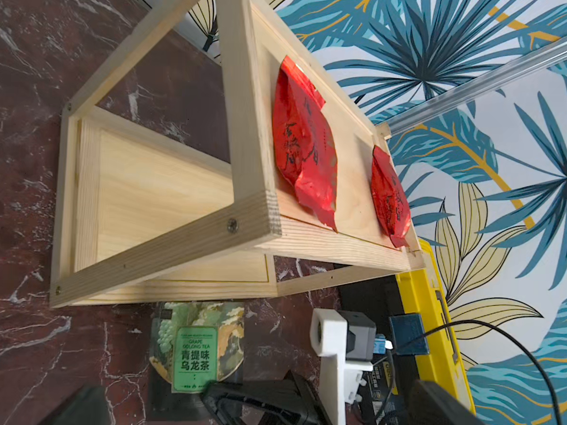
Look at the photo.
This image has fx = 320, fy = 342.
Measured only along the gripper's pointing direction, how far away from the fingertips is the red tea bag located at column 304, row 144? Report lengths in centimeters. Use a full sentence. In the gripper's forward direction, the gap from the tips to the red tea bag located at column 304, row 144 measures 12.4 cm.
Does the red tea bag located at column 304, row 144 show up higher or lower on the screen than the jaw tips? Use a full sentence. In the picture, the red tea bag located at column 304, row 144 appears higher than the jaw tips.
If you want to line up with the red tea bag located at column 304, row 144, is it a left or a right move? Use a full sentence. To reach the red tea bag located at column 304, row 144, the hand has to go right.
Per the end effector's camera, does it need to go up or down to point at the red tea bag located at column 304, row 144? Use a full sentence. For the fingers to point right at the red tea bag located at column 304, row 144, the wrist-cam view says move up.
